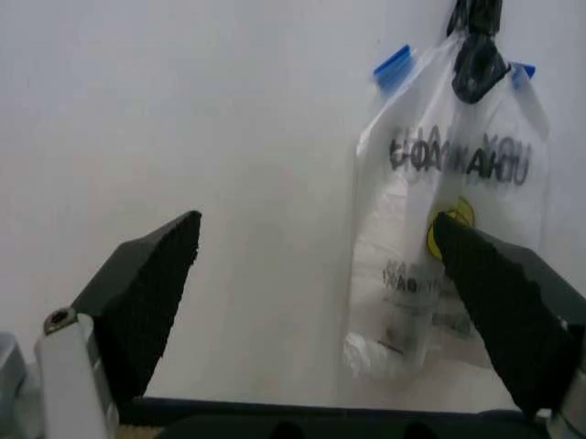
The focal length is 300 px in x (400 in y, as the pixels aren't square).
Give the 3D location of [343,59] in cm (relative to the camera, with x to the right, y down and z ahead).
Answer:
(7.6, -17.3, 42.5)

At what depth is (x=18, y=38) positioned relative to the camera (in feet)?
1.333

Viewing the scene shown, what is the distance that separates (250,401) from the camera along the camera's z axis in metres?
0.571

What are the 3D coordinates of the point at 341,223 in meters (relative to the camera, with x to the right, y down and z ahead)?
(0.082, 0.003, 0.486)

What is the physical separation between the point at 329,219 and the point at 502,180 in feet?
0.840

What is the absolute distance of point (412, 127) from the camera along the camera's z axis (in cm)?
42.4

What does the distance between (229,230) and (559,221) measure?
554 millimetres

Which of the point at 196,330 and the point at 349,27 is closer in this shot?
the point at 349,27

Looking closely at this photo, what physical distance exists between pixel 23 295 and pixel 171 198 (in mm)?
297

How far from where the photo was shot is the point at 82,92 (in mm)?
426

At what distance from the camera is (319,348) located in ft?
1.786

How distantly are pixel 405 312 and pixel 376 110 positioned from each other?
227 mm

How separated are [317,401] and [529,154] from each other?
47.1cm

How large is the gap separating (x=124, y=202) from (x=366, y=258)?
38.5 cm

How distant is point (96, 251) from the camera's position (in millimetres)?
487

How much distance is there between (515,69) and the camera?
422mm

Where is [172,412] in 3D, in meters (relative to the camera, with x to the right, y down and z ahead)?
(-0.225, 0.273, 0.565)

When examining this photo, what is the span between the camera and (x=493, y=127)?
0.421m

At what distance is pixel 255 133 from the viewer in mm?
447
